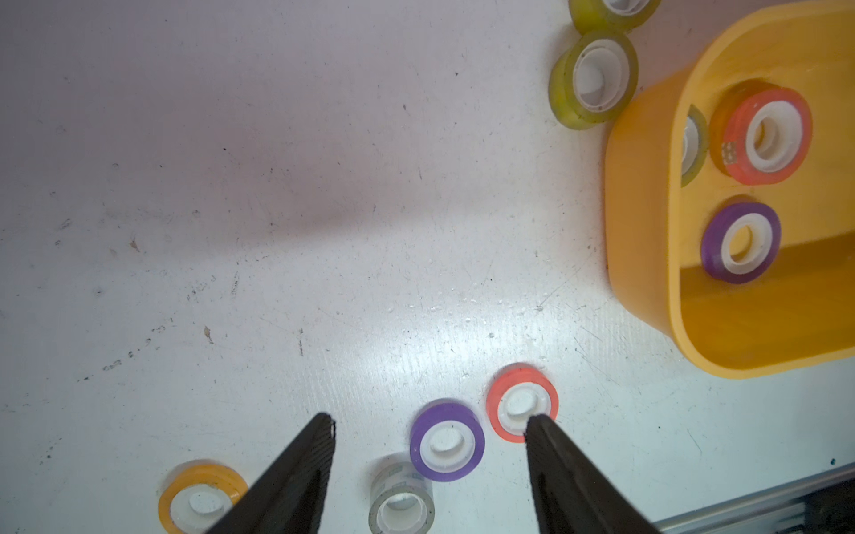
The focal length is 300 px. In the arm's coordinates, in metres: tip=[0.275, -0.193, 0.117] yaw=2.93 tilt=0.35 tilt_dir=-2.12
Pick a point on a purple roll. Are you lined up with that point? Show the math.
Purple roll: pixel (752, 216)
Where the gripper would land: (408, 319)
Error right in the picture ≈ 0.237 m
Error up in the picture ≈ 0.063 m
Picture right, in the arm's axes = (cos(yaw), sin(yaw)) = (cos(2.93), sin(2.93)) = (-0.978, 0.210)
Picture up, in the arm's axes = (-sin(yaw), cos(yaw)) = (-0.210, -0.978)
Move = error right × picture right + error up × picture up = 0.237 × (-0.978, 0.210) + 0.063 × (-0.210, -0.978) = (-0.245, -0.012) m
Target = tip + move = (0.275, -0.193) + (-0.245, -0.012) = (0.030, -0.205) m
Length of the move = √((-0.245)² + (-0.012)²) = 0.245 m
Lined up (within 0.02 m)? 0.245 ≥ 0.02, so no
